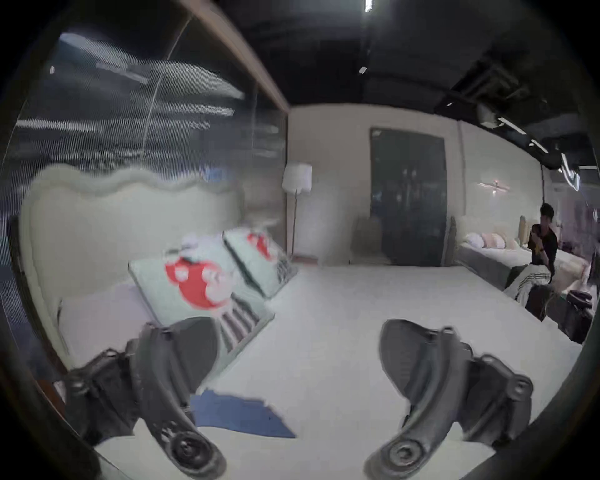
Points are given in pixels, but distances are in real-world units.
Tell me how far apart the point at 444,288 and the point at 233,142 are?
6.293 feet

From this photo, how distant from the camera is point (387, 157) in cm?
247.3

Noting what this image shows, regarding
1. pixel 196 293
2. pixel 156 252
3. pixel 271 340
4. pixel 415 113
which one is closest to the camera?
pixel 196 293

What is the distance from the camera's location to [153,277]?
39.3 centimetres

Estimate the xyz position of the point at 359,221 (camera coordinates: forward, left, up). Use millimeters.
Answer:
(2048, -703, 222)

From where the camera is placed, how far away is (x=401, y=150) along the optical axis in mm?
2397

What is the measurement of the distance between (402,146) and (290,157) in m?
1.91

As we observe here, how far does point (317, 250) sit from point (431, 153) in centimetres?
265.0

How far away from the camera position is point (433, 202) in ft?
7.97

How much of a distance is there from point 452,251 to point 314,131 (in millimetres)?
3145

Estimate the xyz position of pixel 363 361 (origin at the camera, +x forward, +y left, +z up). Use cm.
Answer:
(43.9, -19.2, -37.3)

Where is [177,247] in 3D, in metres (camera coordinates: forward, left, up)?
(0.767, 0.629, -0.043)

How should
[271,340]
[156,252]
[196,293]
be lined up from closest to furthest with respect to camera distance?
[196,293] → [271,340] → [156,252]

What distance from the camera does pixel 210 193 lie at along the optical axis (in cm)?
105.8

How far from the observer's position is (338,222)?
2809 millimetres

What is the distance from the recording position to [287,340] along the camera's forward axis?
55.6 cm

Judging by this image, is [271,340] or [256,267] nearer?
[271,340]

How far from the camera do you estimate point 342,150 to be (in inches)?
102.43

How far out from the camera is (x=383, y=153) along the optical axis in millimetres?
2478

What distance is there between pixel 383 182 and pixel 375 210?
1.537 ft

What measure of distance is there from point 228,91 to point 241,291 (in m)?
1.62

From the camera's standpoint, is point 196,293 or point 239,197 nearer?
point 196,293

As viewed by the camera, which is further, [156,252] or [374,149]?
[374,149]
